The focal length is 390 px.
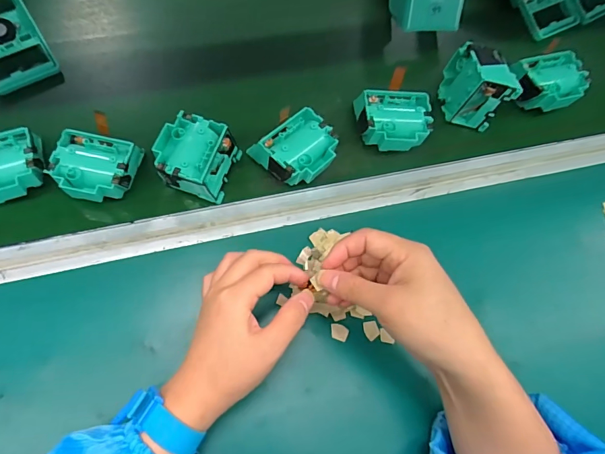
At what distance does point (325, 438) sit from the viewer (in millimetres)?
351

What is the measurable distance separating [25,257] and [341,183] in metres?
0.337

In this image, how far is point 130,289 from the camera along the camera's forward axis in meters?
0.357

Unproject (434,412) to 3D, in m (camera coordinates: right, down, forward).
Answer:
(0.114, 0.165, 0.360)

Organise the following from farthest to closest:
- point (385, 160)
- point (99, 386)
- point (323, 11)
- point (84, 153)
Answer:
point (323, 11) → point (385, 160) → point (84, 153) → point (99, 386)

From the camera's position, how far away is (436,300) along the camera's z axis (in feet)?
0.952

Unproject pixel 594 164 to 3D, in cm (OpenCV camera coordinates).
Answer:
(33.0, -7.1, 49.8)

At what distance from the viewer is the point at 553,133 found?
1.720ft

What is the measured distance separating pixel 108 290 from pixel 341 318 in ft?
0.746

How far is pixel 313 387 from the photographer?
0.360 m

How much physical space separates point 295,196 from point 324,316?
132 millimetres

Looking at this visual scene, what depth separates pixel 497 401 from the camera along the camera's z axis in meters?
0.286

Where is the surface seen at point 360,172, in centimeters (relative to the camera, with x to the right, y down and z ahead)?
(6.2, -6.1, 45.5)

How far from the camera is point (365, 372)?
37.1 cm

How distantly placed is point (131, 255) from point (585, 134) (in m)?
0.548

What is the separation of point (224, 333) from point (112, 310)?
0.463ft

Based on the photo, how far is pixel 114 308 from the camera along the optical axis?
0.348 m

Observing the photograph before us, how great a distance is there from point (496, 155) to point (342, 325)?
0.928 ft

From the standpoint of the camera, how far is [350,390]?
14.35 inches

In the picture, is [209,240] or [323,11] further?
[323,11]

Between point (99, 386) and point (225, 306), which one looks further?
point (99, 386)

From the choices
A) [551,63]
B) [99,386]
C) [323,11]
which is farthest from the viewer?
[323,11]

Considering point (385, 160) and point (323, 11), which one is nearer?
point (385, 160)
